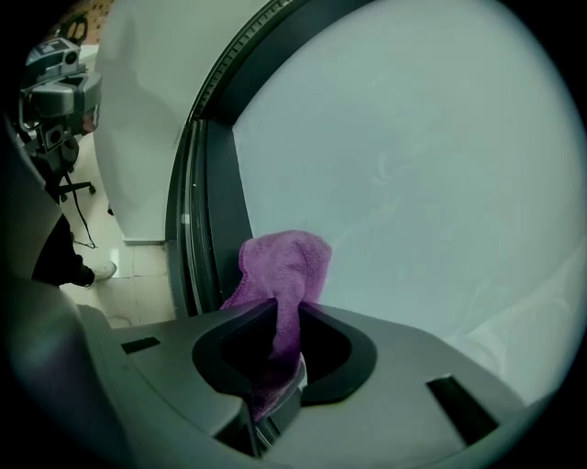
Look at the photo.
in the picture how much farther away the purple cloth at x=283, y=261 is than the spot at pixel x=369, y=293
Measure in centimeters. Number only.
2.4
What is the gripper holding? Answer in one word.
Cloth
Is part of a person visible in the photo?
Yes, a person's leg and shoe are visible on the left.
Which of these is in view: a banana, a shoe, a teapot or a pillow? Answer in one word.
Shoe
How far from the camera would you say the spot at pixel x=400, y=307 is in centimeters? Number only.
7.8
